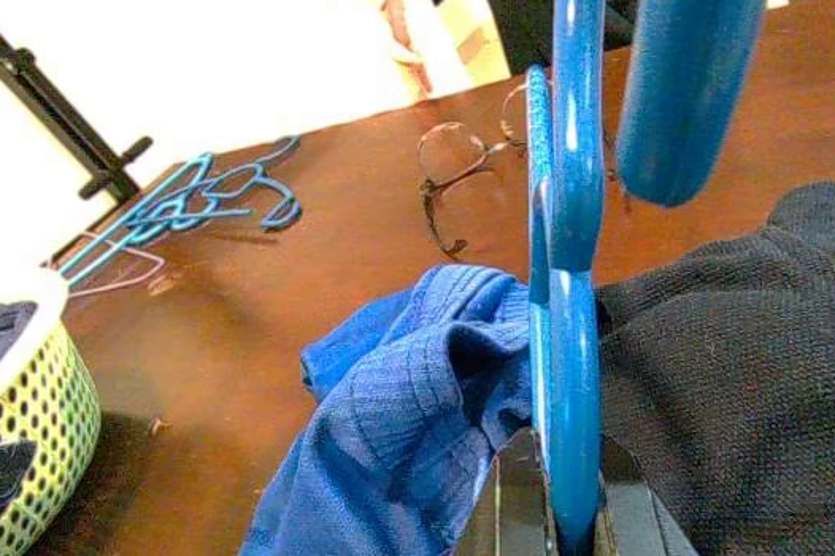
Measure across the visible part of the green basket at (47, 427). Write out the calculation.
Physical span ≈ 16.6 cm
Edge pixels: (47, 272), (47, 526)
Span in the image = 526 − 272 = 254 px
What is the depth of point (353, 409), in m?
0.19
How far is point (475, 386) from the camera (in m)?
0.20
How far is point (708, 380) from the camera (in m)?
0.12
